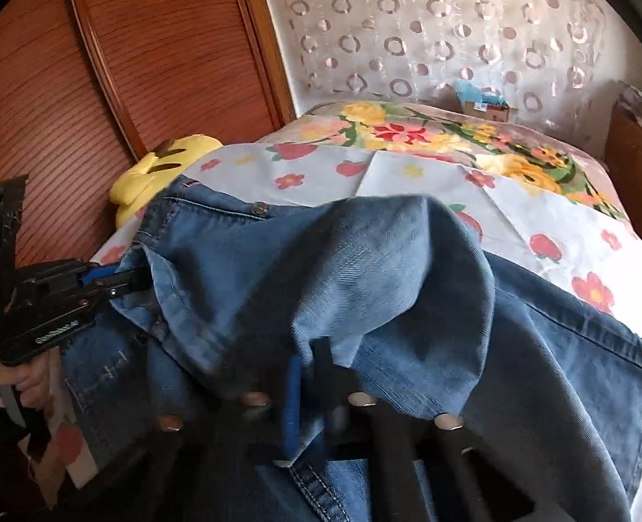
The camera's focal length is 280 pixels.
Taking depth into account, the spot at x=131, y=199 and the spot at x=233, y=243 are 49.8 cm apart.
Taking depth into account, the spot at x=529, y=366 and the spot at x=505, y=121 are 179.0 cm apart.
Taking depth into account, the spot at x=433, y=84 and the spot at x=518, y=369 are 201.4 cm apart.
